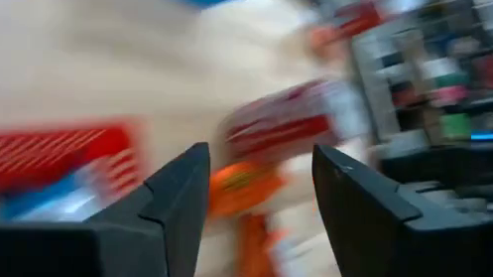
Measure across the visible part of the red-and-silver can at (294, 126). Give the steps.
True size: about 6.1 cm
Endpoints: (283, 90), (302, 153)
Size in pixels = sqrt((302 - 283)^2 + (153 - 90)^2) = 66 px
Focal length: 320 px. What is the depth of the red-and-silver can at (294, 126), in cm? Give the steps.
Depth = focal length * true size / size in pixels = 320 * 6.1 / 66 = 29.6 cm
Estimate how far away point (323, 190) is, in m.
0.094
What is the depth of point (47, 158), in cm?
17.0
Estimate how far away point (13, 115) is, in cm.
19.4
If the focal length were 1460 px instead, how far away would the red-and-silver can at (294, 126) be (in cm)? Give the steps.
Depth = focal length * true size / size in pixels = 1460 * 6.1 / 66 = 134.9 cm
